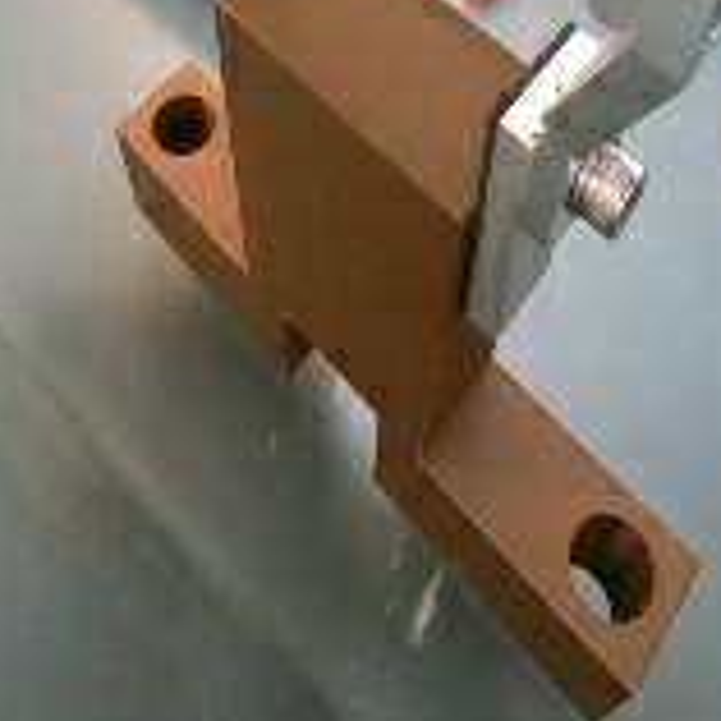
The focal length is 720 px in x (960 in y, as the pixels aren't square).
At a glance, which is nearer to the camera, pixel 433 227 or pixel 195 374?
pixel 433 227

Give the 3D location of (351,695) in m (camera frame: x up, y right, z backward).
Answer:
(-0.071, -0.003, -0.207)

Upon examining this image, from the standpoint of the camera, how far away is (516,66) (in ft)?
0.436

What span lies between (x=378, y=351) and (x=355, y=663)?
8.2cm

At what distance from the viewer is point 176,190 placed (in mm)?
208

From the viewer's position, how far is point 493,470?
18.0cm

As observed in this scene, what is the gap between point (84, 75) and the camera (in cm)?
28.8

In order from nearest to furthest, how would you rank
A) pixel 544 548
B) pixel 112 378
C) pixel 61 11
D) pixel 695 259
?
pixel 544 548, pixel 112 378, pixel 695 259, pixel 61 11

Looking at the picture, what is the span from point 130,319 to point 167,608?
0.290 feet

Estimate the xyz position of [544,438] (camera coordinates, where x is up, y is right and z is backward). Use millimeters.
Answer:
(-15, 47, -185)

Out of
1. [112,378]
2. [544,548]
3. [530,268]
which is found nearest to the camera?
[530,268]

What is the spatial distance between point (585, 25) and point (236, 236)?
0.191 metres

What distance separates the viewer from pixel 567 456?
0.601ft

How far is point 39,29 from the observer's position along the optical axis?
296 millimetres

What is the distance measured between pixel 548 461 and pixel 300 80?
0.317ft

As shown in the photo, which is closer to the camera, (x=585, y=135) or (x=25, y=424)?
(x=585, y=135)

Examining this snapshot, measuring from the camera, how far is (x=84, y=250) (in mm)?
257

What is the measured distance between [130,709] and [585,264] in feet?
0.620

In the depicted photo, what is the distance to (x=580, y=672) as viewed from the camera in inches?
6.75

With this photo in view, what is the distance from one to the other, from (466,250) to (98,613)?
0.380 feet

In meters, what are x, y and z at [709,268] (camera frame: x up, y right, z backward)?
(0.026, 0.129, -0.266)

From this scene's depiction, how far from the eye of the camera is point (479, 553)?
17.9 centimetres

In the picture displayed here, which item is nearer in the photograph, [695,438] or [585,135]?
[585,135]
